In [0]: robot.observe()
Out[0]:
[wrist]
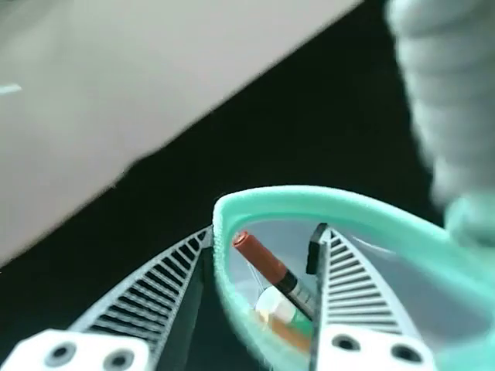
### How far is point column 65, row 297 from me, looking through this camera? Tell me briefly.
I'd estimate 441 mm.

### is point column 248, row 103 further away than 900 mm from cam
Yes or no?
no

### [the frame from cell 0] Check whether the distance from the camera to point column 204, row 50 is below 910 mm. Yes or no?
yes

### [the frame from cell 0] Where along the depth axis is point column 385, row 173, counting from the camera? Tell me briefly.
Its depth is about 336 mm.

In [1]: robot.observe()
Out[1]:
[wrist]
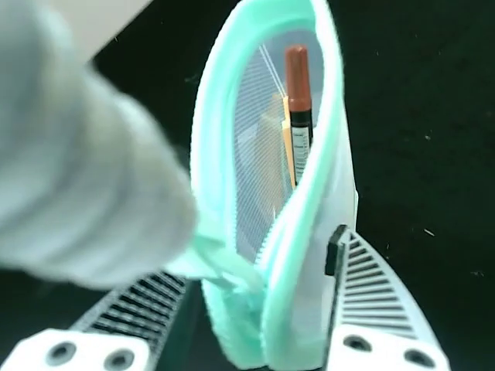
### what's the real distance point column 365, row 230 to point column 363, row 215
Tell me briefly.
Around 14 mm, point to point.

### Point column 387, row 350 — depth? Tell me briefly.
Roughly 73 mm from the viewpoint.

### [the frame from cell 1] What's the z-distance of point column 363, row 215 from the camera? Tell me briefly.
Point column 363, row 215 sits about 312 mm away.

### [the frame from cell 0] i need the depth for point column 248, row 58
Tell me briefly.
Depth: 480 mm.

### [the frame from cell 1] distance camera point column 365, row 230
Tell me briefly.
307 mm or so.

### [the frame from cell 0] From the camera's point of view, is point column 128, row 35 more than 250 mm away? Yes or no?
yes

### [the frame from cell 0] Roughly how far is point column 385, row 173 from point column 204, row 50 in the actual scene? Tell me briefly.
Straight line: 311 mm.

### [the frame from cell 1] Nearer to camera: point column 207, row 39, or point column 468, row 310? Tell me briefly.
Point column 468, row 310, I think.

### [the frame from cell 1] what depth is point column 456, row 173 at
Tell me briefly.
Looks like 296 mm.

